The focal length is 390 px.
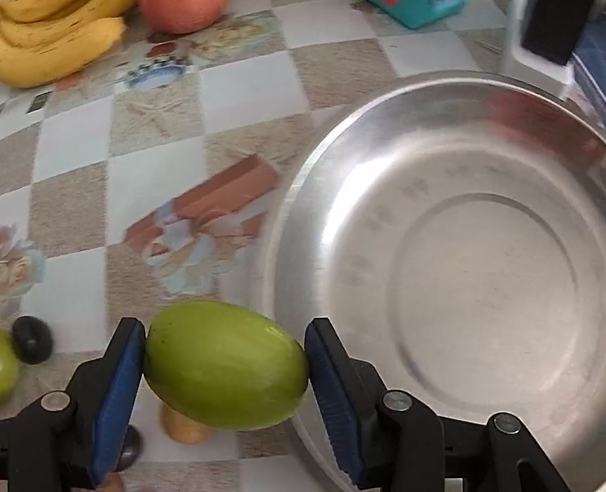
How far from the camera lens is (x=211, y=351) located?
0.100m

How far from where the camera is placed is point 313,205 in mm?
183

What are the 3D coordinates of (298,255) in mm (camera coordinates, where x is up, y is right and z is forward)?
(-4, -2, 176)

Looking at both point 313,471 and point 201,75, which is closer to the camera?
point 313,471

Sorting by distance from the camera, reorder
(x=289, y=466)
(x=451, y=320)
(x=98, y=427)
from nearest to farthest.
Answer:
(x=98, y=427) < (x=289, y=466) < (x=451, y=320)

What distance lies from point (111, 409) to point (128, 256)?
0.144 m

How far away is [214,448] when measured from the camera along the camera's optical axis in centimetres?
16.3

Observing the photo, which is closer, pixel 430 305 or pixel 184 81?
pixel 430 305

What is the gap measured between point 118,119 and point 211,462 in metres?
0.223

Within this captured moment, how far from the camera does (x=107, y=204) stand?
214 mm

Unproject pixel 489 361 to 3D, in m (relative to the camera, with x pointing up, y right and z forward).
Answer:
(-0.055, 0.093, 0.169)

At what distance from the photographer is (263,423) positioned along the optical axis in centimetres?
10.6

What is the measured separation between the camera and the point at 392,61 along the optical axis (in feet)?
0.791

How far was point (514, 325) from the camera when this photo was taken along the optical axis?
174 millimetres

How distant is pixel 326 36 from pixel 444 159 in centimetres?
12.6

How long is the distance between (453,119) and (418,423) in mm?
180

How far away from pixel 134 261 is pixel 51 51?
0.679 feet

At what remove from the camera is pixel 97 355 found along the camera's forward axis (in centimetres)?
18.2

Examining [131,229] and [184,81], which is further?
[184,81]

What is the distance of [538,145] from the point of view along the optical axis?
198 mm

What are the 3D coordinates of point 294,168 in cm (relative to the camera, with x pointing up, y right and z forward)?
(3.6, -0.4, 17.7)

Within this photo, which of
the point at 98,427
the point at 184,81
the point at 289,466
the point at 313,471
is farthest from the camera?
the point at 184,81

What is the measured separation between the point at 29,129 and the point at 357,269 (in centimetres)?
26.8
